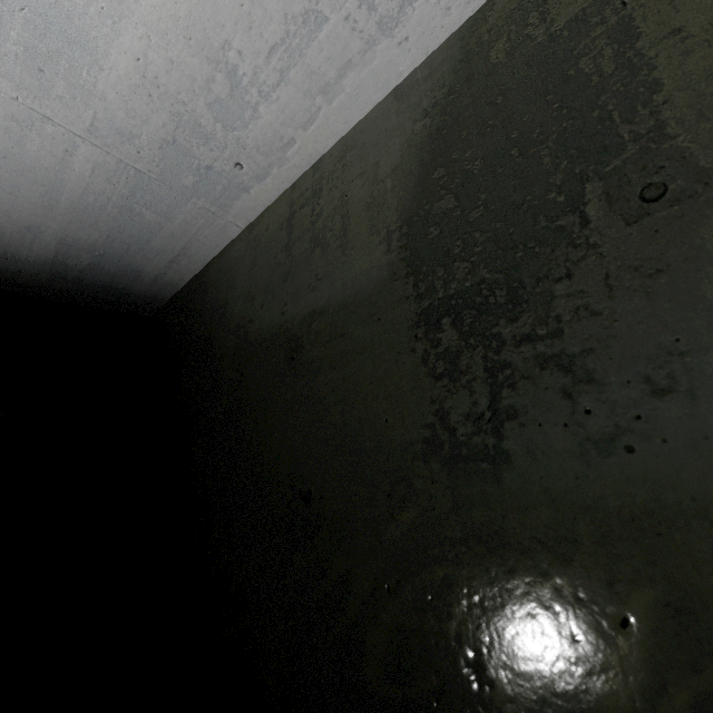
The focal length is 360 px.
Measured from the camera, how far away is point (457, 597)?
0.70 m

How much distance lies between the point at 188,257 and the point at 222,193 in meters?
0.61

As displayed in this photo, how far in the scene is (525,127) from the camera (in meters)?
0.88

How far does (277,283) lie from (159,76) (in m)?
0.83

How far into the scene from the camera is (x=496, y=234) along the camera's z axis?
2.81ft

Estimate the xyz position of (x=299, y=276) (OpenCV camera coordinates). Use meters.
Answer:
(-0.23, -0.32, 1.43)

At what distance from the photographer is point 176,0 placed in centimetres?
110

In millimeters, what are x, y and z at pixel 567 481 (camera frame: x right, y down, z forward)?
(369, 219, 624)

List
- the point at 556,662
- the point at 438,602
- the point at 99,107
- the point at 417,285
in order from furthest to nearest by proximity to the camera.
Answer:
the point at 99,107, the point at 417,285, the point at 438,602, the point at 556,662

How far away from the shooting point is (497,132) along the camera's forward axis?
0.94m

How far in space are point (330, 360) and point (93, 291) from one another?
2283 millimetres

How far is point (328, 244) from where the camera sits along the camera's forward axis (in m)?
1.35

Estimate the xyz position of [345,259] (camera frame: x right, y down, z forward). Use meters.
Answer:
(-0.04, -0.34, 1.25)

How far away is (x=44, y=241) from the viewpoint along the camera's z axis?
2.04 metres

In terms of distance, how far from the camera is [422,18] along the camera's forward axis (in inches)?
45.6

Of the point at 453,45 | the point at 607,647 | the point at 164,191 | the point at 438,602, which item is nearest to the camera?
the point at 607,647

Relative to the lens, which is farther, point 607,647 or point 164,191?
point 164,191

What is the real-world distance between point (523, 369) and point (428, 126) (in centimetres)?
87

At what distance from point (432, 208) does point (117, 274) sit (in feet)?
7.32

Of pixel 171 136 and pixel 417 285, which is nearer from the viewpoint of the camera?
pixel 417 285

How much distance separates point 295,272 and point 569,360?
1078 millimetres

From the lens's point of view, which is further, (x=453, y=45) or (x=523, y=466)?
(x=453, y=45)

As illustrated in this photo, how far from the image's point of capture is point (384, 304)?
1.05m
